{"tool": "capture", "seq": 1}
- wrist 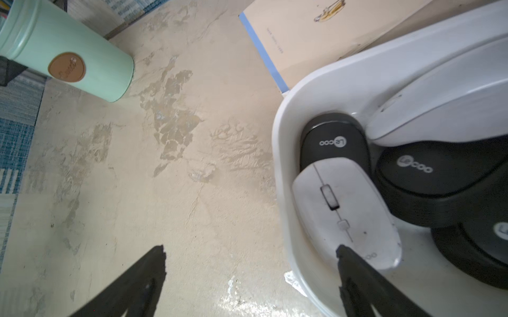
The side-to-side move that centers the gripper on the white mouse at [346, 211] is 6.7 centimetres right.
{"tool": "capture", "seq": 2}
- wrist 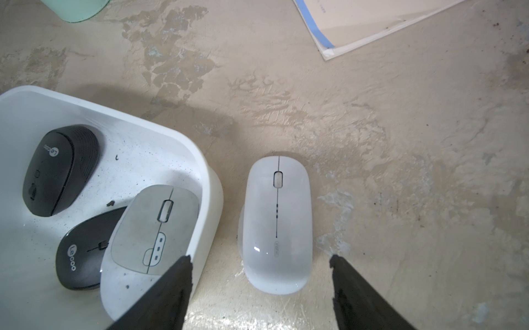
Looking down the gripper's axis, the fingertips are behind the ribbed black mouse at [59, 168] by 10.3 centimetres.
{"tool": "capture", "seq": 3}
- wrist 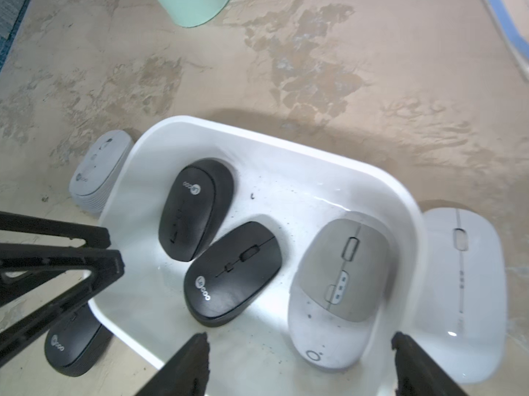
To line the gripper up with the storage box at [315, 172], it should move 1.0 centimetres right and 2.6 centimetres up.
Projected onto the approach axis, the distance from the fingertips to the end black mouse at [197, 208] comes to 14.5 centimetres.
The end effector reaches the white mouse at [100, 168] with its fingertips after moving 23.4 centimetres left, 0.2 centimetres up and 21.1 centimetres forward.
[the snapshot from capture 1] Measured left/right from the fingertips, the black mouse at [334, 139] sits 7.2 centimetres right.
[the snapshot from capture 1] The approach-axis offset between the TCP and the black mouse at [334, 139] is 8.5 centimetres.
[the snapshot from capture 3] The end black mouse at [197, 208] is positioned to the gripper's left.
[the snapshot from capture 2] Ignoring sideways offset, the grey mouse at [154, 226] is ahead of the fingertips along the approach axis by 5.2 centimetres.
